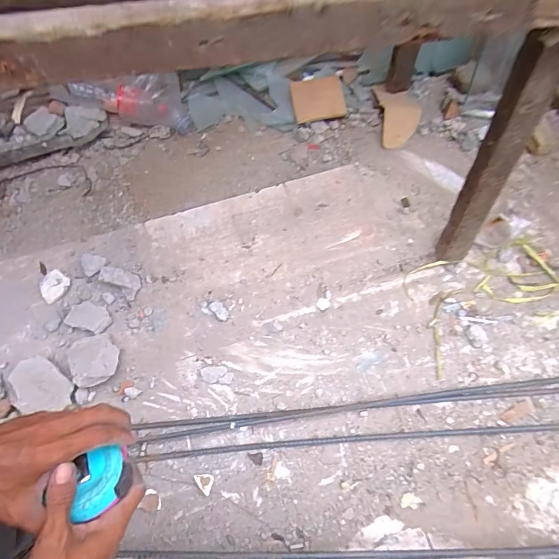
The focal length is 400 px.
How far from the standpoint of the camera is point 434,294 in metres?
0.996

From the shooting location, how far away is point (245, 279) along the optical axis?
1024 mm

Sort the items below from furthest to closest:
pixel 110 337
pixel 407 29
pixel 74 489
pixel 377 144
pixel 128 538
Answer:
1. pixel 377 144
2. pixel 110 337
3. pixel 128 538
4. pixel 407 29
5. pixel 74 489

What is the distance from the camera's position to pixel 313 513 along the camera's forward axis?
31.87 inches

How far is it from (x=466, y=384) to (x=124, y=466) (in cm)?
77.0

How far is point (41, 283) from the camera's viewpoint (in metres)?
1.028

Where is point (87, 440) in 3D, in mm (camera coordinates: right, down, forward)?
(-173, 146, 365)

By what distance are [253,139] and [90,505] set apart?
3.483ft

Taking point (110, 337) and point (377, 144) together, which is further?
point (377, 144)

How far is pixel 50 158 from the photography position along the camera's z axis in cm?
120.3

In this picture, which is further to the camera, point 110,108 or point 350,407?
point 110,108

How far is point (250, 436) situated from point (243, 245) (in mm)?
471

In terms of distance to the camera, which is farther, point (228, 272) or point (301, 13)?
point (228, 272)

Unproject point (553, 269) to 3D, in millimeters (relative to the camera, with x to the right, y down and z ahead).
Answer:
(687, -25, 1013)

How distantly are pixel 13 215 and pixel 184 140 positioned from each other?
532 millimetres

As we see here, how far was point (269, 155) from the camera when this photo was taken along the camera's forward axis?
47.04 inches

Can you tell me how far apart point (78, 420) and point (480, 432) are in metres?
0.813

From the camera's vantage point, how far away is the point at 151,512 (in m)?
0.818

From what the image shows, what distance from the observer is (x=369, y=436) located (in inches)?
34.24

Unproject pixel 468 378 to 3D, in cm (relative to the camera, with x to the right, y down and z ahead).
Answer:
(42.7, 22.3, 91.5)

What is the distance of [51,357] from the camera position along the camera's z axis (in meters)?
0.951

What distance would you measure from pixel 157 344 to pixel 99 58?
2.258 ft

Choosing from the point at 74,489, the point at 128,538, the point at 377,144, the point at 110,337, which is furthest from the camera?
the point at 377,144
